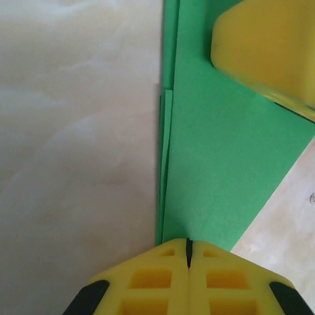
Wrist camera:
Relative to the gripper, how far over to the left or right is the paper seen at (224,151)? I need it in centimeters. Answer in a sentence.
Centering the tool tip on the paper seen at (224,151) calls for a sideways translation of 1.3 cm right.
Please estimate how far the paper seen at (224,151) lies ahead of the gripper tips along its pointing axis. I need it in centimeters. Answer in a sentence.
Along where the gripper points, the separation between its tips and the paper seen at (224,151) is 1.9 cm.
